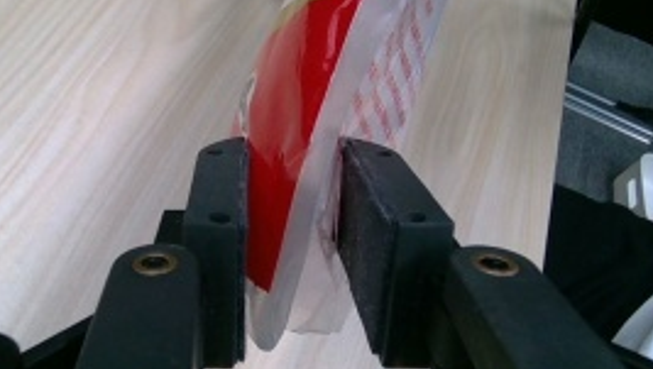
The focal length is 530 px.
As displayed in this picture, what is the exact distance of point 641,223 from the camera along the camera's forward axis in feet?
1.506

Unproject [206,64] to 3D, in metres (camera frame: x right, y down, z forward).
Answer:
(-0.072, -0.072, 0.311)

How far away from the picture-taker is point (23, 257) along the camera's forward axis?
8.87 inches

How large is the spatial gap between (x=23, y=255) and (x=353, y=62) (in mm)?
197

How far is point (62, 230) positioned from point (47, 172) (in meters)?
0.034

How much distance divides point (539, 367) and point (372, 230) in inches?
1.33

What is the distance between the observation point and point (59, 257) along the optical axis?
230 millimetres

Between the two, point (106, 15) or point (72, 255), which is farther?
point (106, 15)

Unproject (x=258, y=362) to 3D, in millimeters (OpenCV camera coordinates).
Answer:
(-31, 79, 233)

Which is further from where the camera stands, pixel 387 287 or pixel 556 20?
pixel 556 20

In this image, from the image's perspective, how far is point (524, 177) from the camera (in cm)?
33.4

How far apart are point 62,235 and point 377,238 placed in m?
0.201

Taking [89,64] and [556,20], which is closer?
[89,64]

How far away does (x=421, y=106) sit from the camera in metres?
0.341

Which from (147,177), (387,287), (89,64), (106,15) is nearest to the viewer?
(387,287)

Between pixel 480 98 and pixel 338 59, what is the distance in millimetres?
278

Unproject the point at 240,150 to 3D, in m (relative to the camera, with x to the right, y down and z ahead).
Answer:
(-0.018, -0.007, 0.110)

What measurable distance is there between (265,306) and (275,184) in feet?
0.078

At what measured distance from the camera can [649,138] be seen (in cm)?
136.2

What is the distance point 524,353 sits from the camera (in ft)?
0.201

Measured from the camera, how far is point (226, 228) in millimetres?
80

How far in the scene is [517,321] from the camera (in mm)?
66

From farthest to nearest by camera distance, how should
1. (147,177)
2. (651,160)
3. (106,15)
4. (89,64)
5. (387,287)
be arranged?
(651,160)
(106,15)
(89,64)
(147,177)
(387,287)
